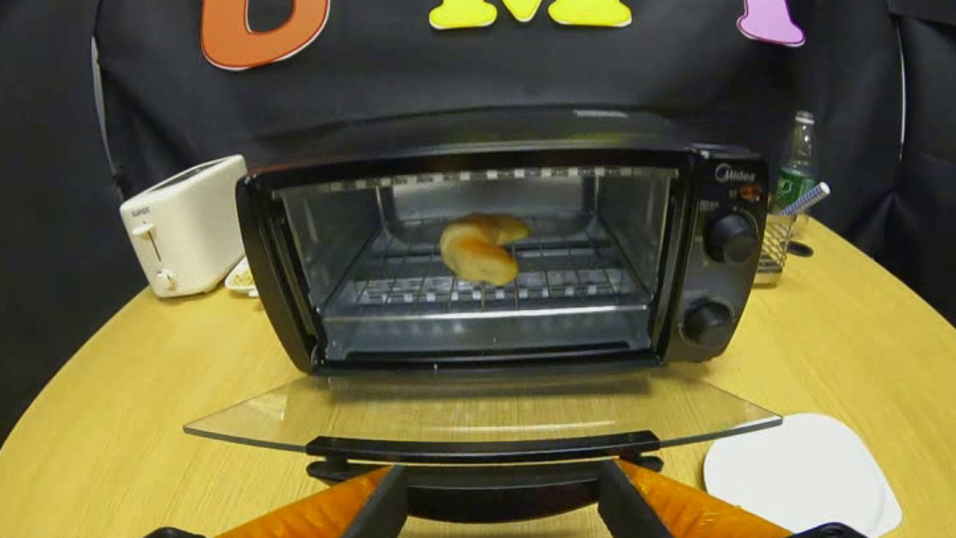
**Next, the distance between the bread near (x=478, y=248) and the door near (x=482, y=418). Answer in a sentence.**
It comes to 14.4 centimetres.

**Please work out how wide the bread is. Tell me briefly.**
Approximately 6.1 centimetres.

